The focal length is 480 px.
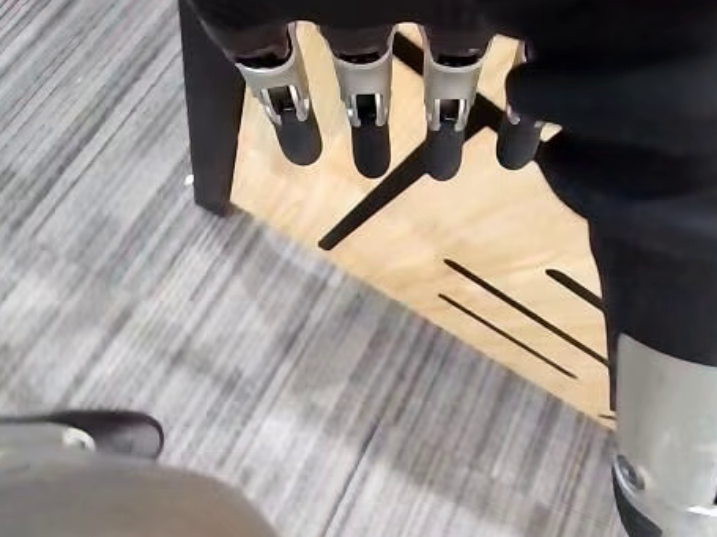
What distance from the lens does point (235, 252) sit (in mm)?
647

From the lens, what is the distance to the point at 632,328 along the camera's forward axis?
0.237ft

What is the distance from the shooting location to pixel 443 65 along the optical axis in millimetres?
138

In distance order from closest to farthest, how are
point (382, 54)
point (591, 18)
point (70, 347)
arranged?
point (591, 18) < point (382, 54) < point (70, 347)

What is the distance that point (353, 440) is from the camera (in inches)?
25.29

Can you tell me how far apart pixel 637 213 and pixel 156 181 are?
2.147ft

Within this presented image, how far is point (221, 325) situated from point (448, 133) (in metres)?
0.518

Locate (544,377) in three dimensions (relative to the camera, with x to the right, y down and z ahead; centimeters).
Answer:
(26.1, 15.3, 63.5)

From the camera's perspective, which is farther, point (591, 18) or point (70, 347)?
point (70, 347)

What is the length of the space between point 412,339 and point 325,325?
126 mm

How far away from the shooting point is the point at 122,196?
0.627 metres

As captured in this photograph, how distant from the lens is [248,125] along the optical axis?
461 millimetres

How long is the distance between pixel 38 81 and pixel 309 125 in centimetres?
62.1

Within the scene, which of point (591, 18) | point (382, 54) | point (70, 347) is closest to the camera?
point (591, 18)

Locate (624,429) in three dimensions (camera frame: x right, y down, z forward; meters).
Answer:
(0.053, 0.032, 0.088)

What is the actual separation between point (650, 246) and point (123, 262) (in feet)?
2.091

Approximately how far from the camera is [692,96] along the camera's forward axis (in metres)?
0.045

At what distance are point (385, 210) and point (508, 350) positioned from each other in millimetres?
289

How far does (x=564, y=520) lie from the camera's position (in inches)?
27.19

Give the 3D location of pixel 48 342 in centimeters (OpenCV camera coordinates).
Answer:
(-34.2, 8.4, 58.1)

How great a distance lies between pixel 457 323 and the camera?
64.1 cm

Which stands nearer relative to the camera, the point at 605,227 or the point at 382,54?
the point at 605,227

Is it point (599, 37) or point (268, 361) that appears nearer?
point (599, 37)
